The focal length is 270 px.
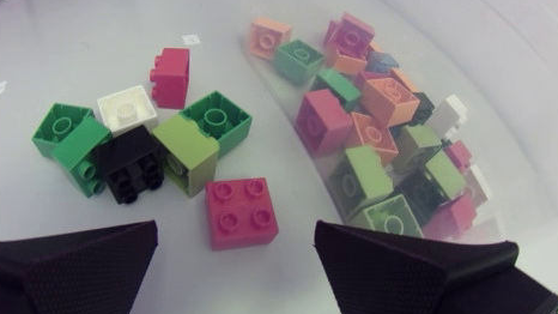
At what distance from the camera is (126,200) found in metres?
0.126

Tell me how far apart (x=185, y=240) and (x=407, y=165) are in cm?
11.2

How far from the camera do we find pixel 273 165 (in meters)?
0.174

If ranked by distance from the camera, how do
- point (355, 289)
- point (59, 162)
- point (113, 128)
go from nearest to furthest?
point (355, 289) < point (59, 162) < point (113, 128)

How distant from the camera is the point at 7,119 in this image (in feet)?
0.431

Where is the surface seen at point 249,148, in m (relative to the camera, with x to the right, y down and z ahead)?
(-0.019, -0.006, 0.177)

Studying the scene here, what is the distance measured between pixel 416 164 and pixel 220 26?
0.794 feet

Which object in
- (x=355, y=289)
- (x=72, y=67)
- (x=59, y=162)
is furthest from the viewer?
(x=72, y=67)

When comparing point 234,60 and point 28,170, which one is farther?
point 234,60

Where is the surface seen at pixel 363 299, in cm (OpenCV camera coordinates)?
(2.6, 4.1, 6.9)

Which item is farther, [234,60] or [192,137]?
[234,60]

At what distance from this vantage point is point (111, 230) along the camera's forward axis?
0.070 meters

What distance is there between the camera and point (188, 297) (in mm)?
115

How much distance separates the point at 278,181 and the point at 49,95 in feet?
0.628

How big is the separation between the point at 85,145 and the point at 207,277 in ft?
0.299

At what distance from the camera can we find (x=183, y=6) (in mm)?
274

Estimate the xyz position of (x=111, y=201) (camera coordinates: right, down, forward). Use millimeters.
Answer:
(-92, 25, 130)

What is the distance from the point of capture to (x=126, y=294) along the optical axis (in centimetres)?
7.1

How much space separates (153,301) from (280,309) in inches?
2.50

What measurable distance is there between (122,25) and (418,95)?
279 millimetres

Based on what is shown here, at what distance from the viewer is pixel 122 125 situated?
13.7 centimetres

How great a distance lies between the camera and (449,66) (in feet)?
0.231
